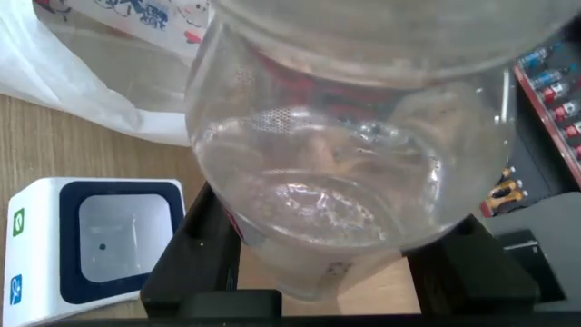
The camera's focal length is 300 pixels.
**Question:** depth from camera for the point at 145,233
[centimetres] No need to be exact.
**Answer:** Roughly 24 cm.

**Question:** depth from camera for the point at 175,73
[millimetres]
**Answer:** About 413 mm.

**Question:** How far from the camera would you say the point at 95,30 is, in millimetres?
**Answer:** Approximately 343 mm.

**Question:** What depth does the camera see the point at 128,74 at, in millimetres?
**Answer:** Maybe 357 mm.

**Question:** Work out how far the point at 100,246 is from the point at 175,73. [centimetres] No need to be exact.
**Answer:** Roughly 27 cm in a straight line.

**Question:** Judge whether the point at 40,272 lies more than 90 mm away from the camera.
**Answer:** yes

